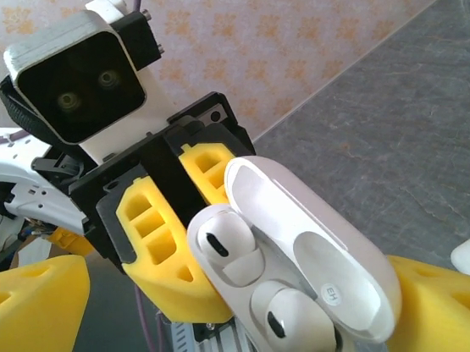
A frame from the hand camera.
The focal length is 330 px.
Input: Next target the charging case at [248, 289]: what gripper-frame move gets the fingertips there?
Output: 0.2 inches right / 0.1 inches down / 0.2 inches back
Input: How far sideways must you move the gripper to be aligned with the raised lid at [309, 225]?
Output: 0.8 inches right
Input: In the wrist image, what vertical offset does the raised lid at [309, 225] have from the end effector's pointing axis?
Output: 0.7 inches up
